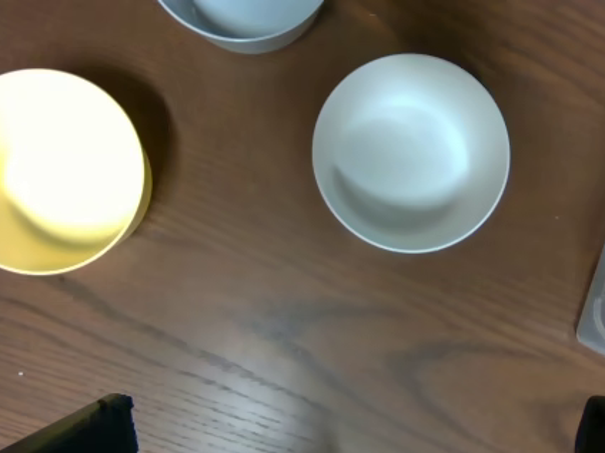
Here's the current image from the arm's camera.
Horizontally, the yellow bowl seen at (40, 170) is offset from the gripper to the left.
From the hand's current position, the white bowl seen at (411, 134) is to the right.
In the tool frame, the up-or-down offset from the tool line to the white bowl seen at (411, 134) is 0.3 in up.
